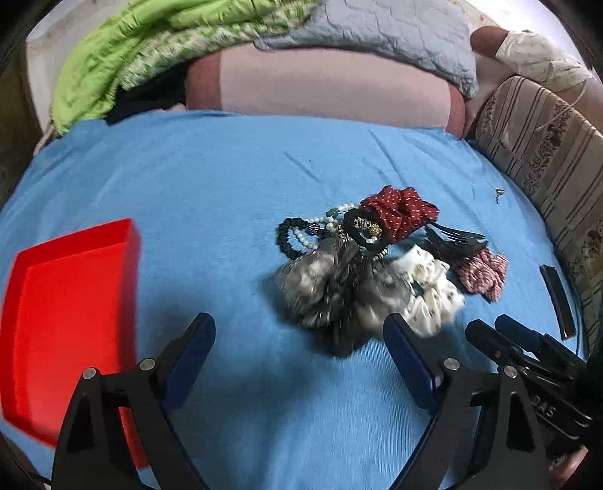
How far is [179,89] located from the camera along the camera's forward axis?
1.421ft

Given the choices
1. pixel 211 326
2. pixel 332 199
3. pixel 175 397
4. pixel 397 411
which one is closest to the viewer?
pixel 175 397

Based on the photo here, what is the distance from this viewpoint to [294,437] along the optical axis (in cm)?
13.1

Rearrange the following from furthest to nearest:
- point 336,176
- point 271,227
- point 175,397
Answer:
point 336,176
point 271,227
point 175,397

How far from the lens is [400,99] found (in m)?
0.46

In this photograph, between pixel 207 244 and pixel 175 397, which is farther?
pixel 207 244

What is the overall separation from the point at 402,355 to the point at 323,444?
0.11m

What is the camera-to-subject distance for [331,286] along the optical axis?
0.570 feet

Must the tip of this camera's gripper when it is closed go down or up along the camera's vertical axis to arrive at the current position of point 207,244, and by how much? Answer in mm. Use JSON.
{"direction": "up", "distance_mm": 42}

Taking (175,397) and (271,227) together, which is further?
(271,227)

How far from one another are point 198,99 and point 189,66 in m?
0.10

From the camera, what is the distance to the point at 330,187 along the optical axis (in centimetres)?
30.6

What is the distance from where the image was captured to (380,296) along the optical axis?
156 mm

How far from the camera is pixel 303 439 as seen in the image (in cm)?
13.0

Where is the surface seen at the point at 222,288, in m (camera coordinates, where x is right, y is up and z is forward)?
(-0.071, -0.034, 0.202)

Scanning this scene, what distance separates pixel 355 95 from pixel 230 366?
587 millimetres

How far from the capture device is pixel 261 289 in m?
0.21

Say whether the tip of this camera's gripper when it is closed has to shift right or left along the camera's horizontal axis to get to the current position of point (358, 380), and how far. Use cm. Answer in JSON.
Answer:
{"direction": "right", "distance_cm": 4.7}

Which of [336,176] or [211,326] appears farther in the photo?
[336,176]

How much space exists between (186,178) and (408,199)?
0.985 feet

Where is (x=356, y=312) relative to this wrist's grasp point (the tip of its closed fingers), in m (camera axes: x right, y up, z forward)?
(0.039, -0.007, 0.020)

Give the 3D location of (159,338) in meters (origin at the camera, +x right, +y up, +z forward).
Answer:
(-0.122, -0.076, 0.164)

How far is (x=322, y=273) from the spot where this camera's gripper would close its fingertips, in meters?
0.05

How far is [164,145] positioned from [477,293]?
547 mm

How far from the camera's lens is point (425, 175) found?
1.183 ft

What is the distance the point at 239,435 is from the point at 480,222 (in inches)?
17.02

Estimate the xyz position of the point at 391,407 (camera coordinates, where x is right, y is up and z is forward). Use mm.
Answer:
(75, -129, 148)
